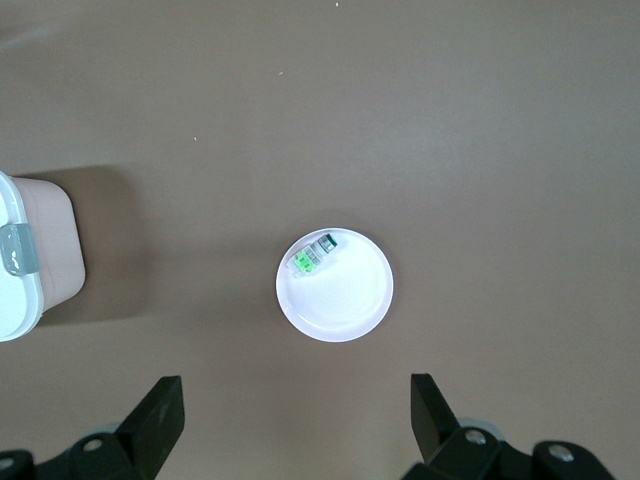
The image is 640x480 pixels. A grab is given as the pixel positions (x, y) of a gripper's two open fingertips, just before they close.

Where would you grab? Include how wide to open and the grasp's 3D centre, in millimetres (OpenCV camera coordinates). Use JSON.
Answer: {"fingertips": [[274, 253], [322, 275]], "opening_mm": 85, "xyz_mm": [-38, 36, 620]}

